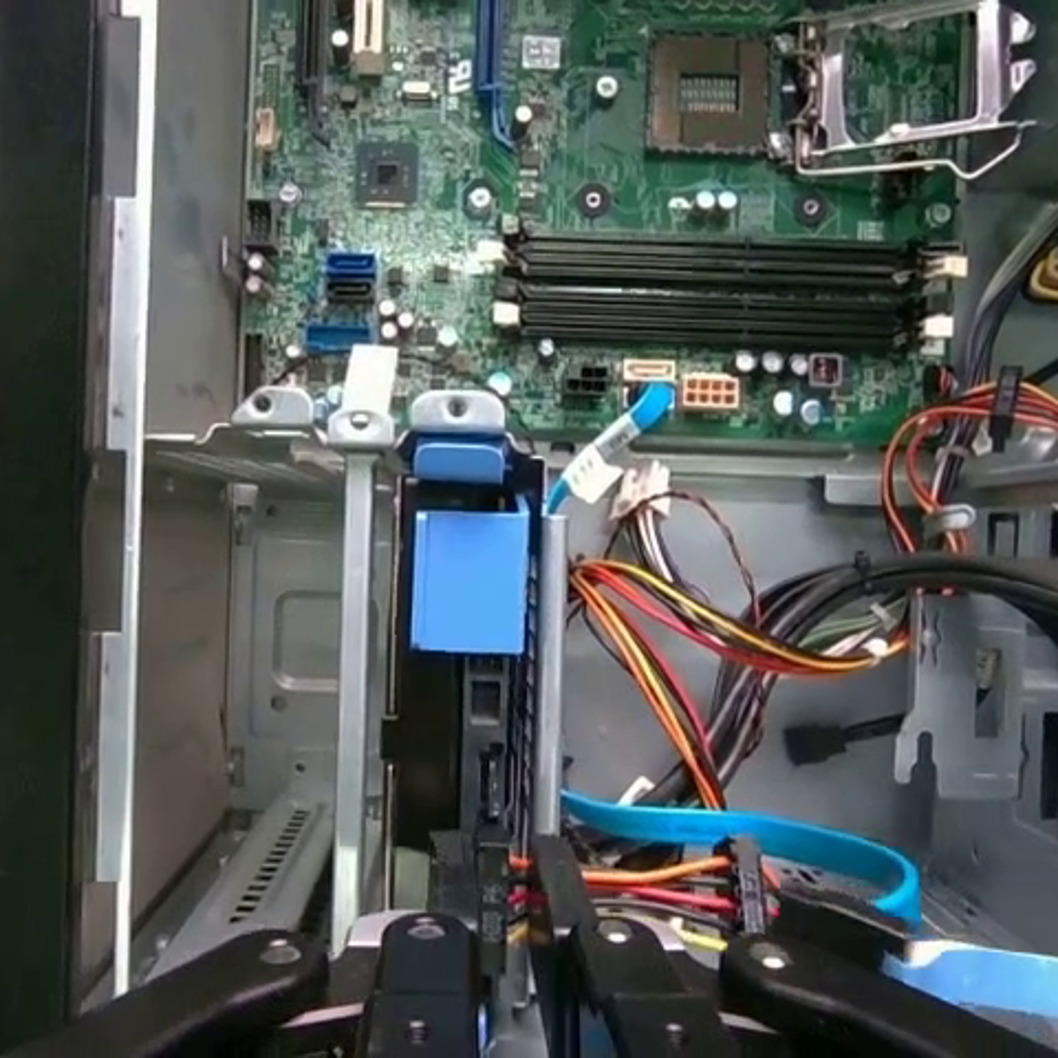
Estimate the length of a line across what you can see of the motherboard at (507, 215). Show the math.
True size ≈ 24.1 cm
Endpoints: (248, 210), (956, 226)
Size in pixels = √((956 − 248)² + (226 − 210)²) = 708 px
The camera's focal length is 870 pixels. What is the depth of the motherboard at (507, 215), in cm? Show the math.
Depth = focal length × true size / size in pixels = 870 × 24.1 / 708 = 29.6 cm
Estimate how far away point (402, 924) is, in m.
0.12
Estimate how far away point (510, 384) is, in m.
0.29
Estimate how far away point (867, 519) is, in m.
0.31
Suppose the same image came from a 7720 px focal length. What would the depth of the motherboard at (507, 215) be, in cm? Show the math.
Depth = focal length × true size / size in pixels = 7720 × 24.1 / 708 = 262.8 cm
